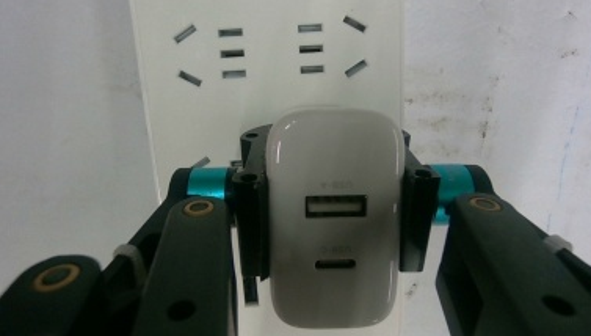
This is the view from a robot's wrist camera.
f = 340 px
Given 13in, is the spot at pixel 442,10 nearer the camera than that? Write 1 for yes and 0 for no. 1
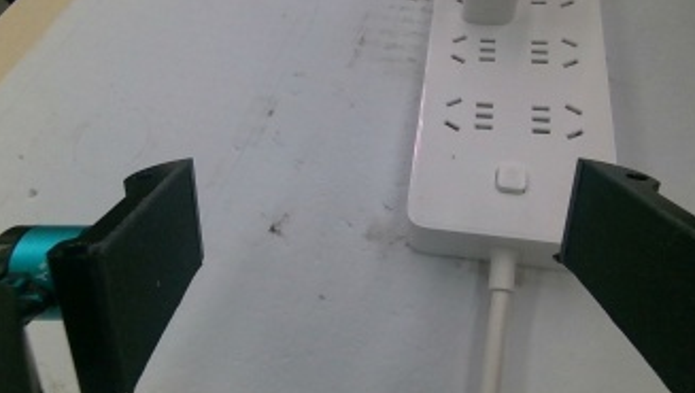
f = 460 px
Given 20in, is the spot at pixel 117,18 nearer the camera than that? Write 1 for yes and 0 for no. 1
